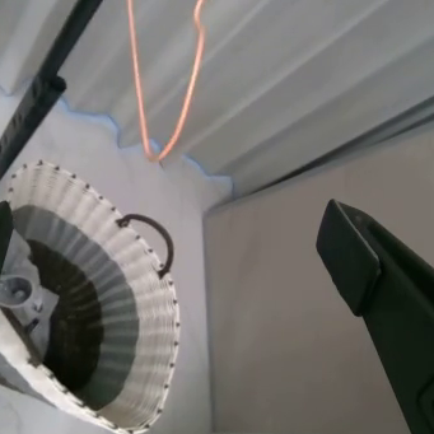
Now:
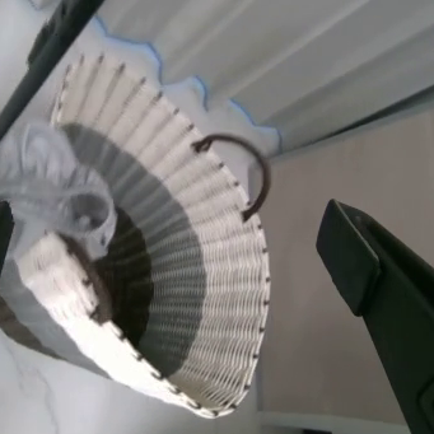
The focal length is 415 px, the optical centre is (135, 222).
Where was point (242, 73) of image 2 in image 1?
[189, 135]
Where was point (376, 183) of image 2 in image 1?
[301, 229]
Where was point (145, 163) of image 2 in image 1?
[86, 232]
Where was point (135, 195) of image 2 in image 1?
[83, 256]
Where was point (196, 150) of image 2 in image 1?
[119, 226]
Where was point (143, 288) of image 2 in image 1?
[95, 330]
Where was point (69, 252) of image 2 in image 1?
[8, 317]
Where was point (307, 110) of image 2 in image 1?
[251, 162]
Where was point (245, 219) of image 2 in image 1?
[160, 277]
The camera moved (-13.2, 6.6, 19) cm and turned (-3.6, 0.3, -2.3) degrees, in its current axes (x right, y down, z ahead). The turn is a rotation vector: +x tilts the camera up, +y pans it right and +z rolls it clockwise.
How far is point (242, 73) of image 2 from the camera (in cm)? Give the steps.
Match in image 1: (189, 135)
Lens distortion: small
Without the rotation = (189, 135) rotated by (3.6, -0.3, 2.3) degrees = (192, 110)
Parallax in x = 192 - 242 = -50 px
Pixels from centre = 192 - 135 = 57 px
Depth = (focal length · move right - pixels from centre · move ahead) / parallax = (415 · (-13.2) - 57 · 19) / (-50) = (-5478 - 1083) / (-50) = -6561 / (-50) = 131.2 cm
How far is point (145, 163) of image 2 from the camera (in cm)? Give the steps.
Match in image 1: (86, 232)
Lens distortion: small
Without the rotation = (86, 232) rotated by (3.6, -0.3, 2.3) degrees = (84, 204)
Parallax in x = 84 - 145 = -61 px
Pixels from centre = 84 - 135 = -51 px
Depth = (focal length · move right - pixels from centre · move ahead) / parallax = (415 · (-13.2) - (-51) · 19) / (-61) = (-5478 - (-969)) / (-61) = -4509 / (-61) = 73.9 cm
